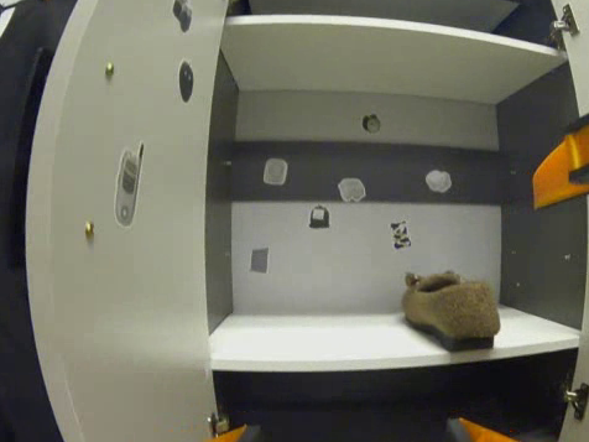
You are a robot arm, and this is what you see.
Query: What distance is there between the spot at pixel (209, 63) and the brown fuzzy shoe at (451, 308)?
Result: 0.425 meters
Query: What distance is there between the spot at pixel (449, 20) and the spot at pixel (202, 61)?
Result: 0.520 meters
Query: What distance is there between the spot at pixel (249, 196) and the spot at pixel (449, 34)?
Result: 0.449 meters
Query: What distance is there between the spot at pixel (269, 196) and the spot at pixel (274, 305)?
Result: 0.224 meters
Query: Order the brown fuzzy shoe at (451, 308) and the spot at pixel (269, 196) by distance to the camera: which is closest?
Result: The brown fuzzy shoe at (451, 308)
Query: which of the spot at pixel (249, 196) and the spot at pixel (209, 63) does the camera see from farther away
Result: The spot at pixel (249, 196)
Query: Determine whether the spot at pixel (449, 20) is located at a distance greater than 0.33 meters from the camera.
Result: Yep
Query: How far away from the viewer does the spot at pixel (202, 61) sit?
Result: 0.382 meters
